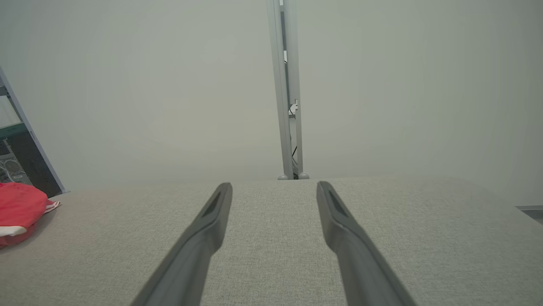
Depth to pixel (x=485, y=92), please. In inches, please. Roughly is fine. Approximately 22 inches.
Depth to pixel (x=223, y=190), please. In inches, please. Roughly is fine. Approximately 4 inches.
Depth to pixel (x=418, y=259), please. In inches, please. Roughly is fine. Approximately 9 inches.
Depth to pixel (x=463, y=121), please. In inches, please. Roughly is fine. Approximately 24 inches.
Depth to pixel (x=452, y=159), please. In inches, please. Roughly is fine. Approximately 26 inches.
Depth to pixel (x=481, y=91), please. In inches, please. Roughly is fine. Approximately 22 inches.
